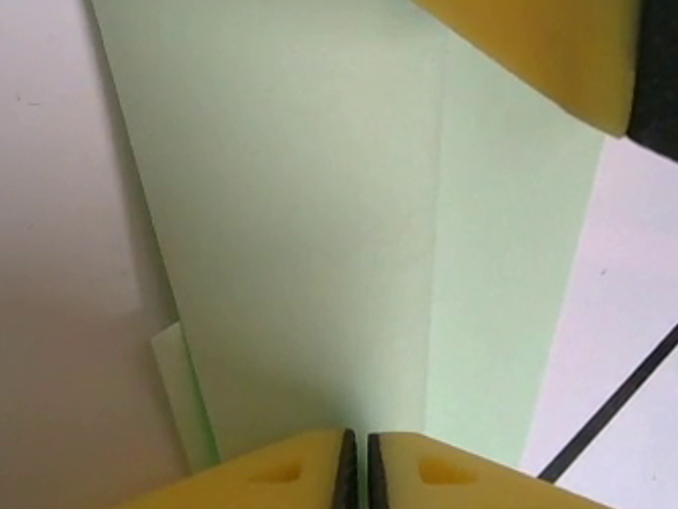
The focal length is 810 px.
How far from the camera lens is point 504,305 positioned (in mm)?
130

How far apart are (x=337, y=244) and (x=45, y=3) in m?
0.045

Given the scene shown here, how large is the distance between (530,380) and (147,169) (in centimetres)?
7.7

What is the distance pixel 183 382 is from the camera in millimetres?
95

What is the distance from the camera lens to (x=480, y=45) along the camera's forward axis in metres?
0.076

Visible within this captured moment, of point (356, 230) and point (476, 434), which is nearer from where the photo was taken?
point (356, 230)

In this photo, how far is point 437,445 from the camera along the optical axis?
88 millimetres

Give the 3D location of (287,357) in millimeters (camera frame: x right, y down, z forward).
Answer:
(-6, 13, 101)

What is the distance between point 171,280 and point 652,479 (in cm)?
11.6

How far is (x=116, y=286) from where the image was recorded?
0.290 ft

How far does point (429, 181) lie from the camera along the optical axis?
114 mm

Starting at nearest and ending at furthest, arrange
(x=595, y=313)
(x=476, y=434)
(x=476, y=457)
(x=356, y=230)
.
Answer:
(x=476, y=457), (x=356, y=230), (x=476, y=434), (x=595, y=313)

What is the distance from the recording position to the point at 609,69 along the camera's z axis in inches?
2.37

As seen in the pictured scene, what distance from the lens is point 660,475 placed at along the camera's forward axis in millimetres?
165

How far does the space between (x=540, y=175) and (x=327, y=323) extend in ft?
0.169

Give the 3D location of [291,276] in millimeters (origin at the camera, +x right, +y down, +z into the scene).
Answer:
(-6, 3, 100)

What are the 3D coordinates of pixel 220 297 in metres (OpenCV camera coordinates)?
(-0.014, 0.005, 0.096)

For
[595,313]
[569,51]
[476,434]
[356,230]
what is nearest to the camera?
[569,51]

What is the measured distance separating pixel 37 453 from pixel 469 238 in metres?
0.068

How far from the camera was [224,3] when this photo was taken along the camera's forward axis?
0.292 ft

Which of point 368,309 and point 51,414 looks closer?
point 51,414

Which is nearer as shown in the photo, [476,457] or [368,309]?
[476,457]

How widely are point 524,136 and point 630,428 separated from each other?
0.064 meters
